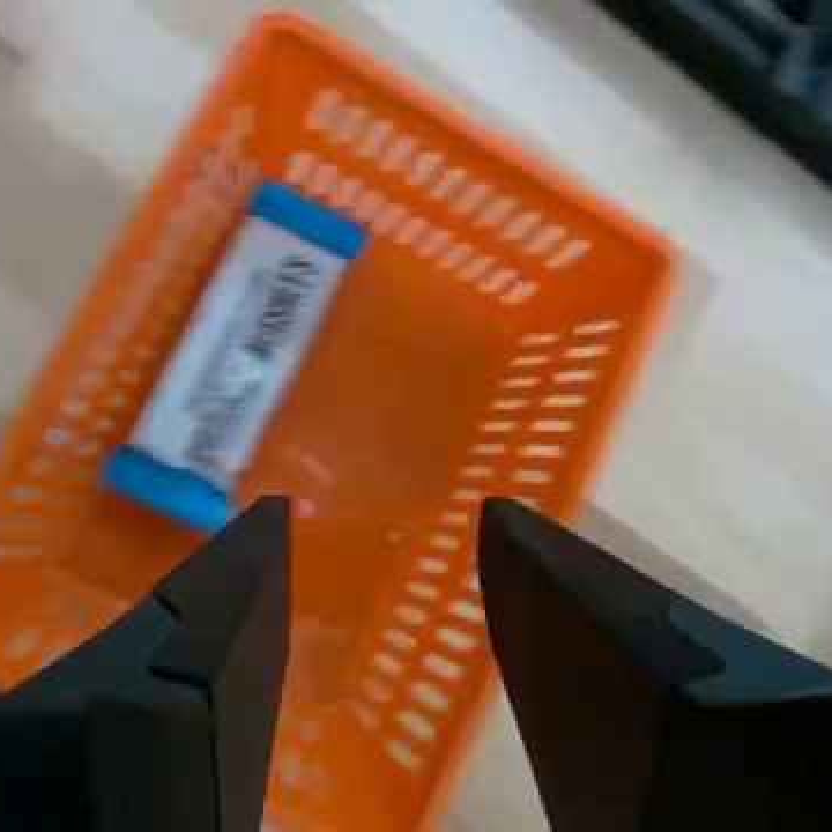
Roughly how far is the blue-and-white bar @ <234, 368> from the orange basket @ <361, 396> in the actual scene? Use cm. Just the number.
3.8

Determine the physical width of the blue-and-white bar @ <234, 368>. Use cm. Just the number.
3.0

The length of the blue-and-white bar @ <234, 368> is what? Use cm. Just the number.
9.2

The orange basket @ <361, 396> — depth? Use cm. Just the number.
21.4

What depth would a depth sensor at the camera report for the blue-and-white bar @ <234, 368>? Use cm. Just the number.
19.6

